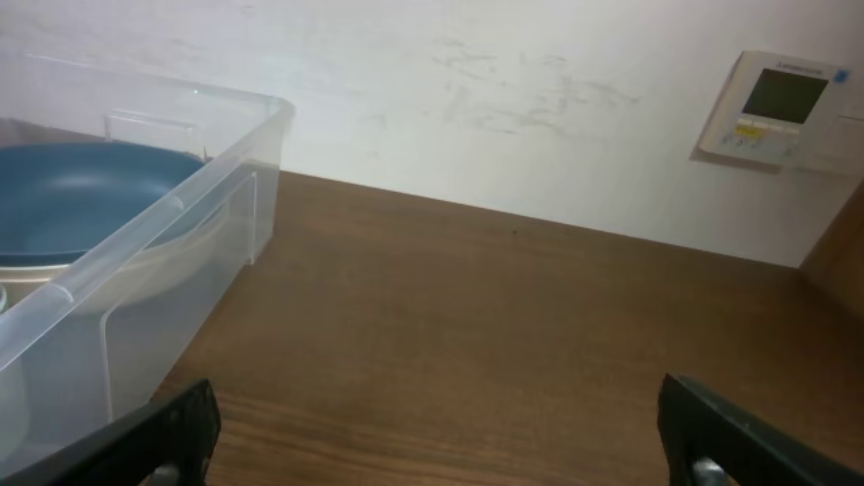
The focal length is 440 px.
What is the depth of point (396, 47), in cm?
54.6
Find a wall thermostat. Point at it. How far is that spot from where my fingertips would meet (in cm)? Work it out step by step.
Where the fingertips would meet: pixel (427, 402), depth ≈ 9.5 cm
Wall thermostat: pixel (778, 107), depth ≈ 52.5 cm
Forward = object depth − fingertip depth = 52.5 − 9.5 = 43.0 cm
Right of the fingertips ≈ 42.4 cm
Down from the fingertips ≈ -19.7 cm
Total distance = √(forward² + right² + down²) = √(43.0² + 42.4² + (-19.7)²) = 63.5 cm
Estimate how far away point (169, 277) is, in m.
0.256
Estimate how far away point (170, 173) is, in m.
0.424
